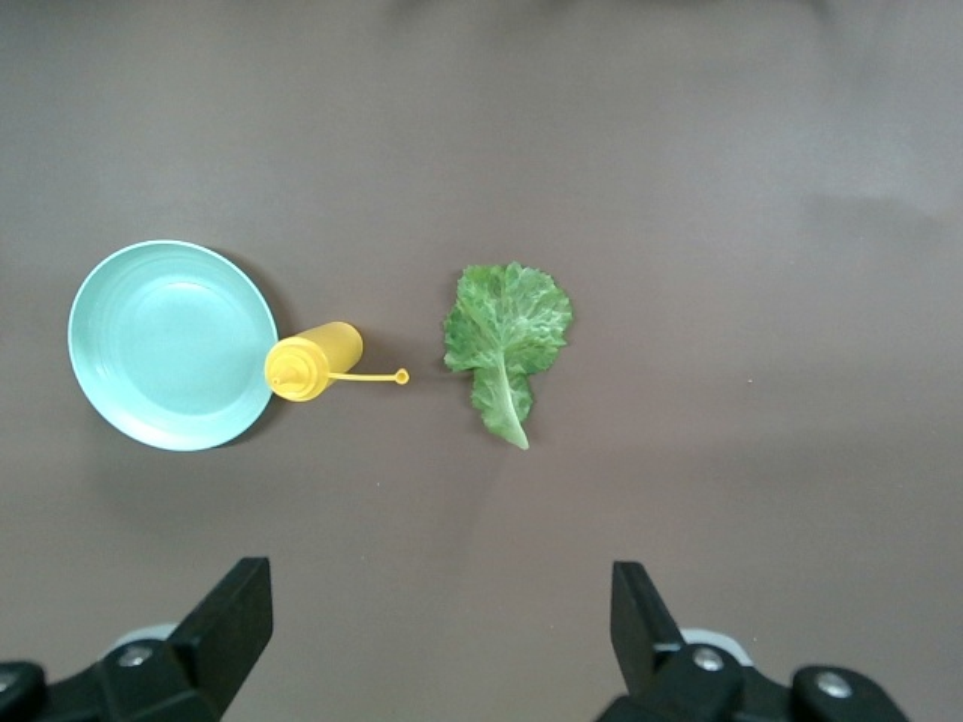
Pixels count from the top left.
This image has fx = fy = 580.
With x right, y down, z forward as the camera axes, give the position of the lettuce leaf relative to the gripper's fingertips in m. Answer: [0.030, -0.096, 0.376]
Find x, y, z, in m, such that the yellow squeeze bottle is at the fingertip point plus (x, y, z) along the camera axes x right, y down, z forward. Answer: [-0.117, -0.061, 0.252]
